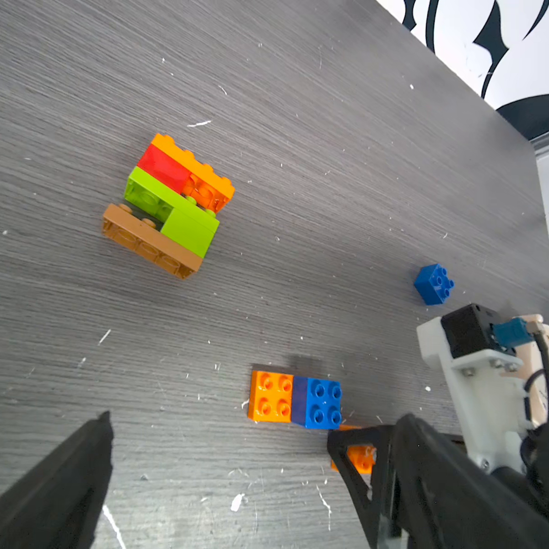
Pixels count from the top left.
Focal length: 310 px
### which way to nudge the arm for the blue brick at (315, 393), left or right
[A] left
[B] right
[B]

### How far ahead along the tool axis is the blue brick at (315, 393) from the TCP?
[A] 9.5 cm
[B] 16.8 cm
[A]

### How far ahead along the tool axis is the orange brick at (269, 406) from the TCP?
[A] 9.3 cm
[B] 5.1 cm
[A]

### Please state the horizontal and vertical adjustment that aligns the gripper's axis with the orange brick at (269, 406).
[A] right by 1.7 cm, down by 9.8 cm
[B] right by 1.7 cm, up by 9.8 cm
[A]

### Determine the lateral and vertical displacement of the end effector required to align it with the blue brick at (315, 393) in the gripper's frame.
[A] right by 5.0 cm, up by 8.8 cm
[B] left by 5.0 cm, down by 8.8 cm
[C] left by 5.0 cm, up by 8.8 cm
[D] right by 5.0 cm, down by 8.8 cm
[D]

